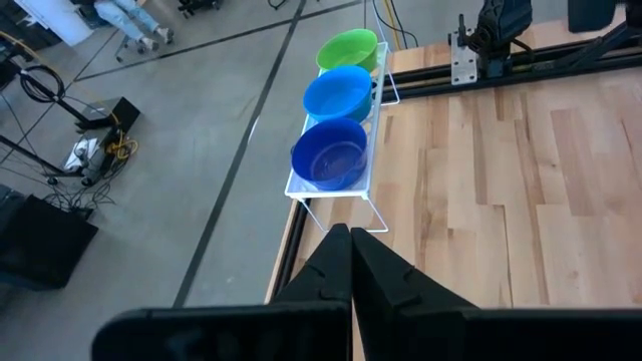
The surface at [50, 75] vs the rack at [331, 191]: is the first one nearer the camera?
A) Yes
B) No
B
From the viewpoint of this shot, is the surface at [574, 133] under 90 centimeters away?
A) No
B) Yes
B
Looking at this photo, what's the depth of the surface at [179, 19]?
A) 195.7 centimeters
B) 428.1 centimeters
B
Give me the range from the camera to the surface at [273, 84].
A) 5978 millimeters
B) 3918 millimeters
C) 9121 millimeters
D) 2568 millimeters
D
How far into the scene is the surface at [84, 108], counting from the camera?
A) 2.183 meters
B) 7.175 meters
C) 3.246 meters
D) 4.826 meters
C
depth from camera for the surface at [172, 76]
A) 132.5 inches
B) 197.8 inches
A
